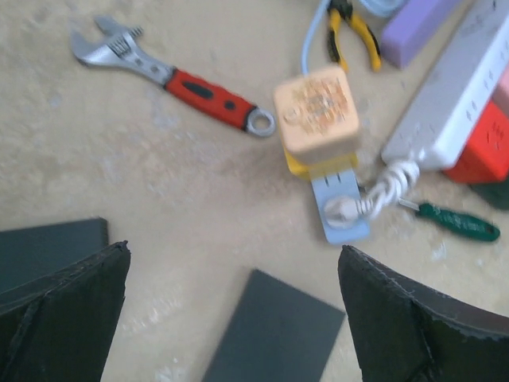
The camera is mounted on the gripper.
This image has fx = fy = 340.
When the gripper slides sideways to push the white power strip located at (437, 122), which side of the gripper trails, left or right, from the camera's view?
left
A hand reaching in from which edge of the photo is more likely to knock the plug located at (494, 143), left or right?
right
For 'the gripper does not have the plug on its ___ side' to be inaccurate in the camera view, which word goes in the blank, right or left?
right
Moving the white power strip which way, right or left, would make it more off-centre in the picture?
right
